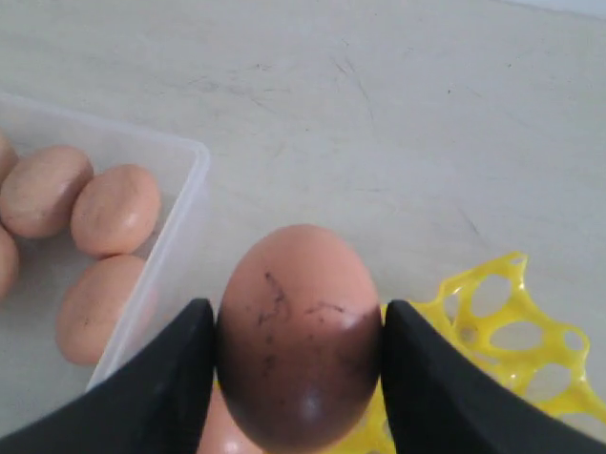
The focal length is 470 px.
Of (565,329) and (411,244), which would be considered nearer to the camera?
(565,329)

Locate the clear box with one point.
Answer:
[177, 234]

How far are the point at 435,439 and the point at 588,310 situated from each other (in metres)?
0.238

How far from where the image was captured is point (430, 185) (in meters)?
0.310

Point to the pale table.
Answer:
(380, 113)

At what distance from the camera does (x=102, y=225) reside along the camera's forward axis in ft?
0.808

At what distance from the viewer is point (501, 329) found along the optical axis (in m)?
0.269

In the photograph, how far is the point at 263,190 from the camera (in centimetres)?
30.7

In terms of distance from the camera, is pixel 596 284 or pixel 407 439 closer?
pixel 407 439

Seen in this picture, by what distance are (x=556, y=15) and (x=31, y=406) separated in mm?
457

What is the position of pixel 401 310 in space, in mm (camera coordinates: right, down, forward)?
(23, 19, 111)

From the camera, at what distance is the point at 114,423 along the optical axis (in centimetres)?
6.8

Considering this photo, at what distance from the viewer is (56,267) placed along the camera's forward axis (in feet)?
0.929

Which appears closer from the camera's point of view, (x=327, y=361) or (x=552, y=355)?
(x=327, y=361)

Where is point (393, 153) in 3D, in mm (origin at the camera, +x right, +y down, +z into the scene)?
(62, -51, 320)

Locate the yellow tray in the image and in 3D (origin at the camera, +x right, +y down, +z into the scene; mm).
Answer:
(493, 327), at (103, 54, 258)

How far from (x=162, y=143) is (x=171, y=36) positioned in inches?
6.16

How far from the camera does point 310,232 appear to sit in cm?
11.8

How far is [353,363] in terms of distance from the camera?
0.103 meters

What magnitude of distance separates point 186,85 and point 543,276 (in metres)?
0.270
